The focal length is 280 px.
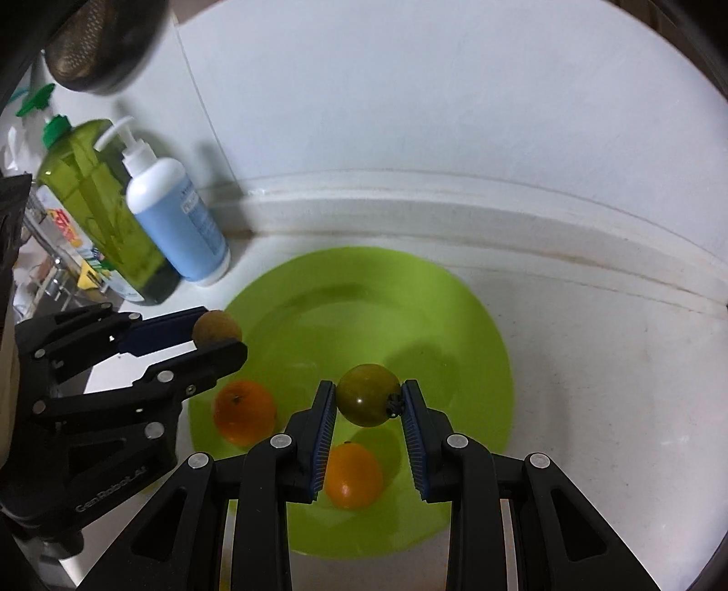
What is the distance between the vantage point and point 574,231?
0.193 meters

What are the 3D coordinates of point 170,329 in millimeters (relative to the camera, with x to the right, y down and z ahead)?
(-106, 9, 124)

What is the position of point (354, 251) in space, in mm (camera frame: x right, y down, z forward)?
(-11, -49, 222)

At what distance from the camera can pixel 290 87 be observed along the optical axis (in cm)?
15.6

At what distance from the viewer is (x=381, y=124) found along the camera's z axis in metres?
0.177

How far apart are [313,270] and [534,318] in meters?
0.181

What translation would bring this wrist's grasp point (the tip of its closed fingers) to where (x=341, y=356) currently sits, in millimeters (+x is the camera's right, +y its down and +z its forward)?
(-19, -6, 63)

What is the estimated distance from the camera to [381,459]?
150 millimetres

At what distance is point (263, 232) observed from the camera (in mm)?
284

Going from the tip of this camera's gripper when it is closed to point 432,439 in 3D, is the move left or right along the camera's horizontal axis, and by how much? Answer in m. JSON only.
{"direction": "right", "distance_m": 0.019}

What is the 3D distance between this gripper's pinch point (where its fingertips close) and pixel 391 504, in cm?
7.2

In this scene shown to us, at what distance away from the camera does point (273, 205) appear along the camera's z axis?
0.822ft

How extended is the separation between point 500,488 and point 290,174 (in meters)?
0.270

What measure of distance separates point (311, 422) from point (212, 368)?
0.056 metres

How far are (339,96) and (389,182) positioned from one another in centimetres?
8.7

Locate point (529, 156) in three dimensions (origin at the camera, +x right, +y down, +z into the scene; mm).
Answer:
(125, -121, 166)

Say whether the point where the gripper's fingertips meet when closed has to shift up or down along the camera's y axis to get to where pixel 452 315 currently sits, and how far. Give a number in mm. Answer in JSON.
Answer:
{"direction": "up", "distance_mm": 35}

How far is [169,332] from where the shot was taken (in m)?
0.123

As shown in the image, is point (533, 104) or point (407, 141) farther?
point (407, 141)

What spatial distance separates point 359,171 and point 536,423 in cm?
23.9

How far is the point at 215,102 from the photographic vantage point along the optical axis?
0.165m

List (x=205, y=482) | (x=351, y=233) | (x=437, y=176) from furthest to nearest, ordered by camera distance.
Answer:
(x=351, y=233) > (x=437, y=176) > (x=205, y=482)

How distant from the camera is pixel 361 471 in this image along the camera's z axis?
0.125 m

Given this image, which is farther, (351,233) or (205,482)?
(351,233)

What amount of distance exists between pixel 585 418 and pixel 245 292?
0.280 m

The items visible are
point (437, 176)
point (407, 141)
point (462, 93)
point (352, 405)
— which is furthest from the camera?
point (437, 176)

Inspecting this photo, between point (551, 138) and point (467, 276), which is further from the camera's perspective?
point (467, 276)
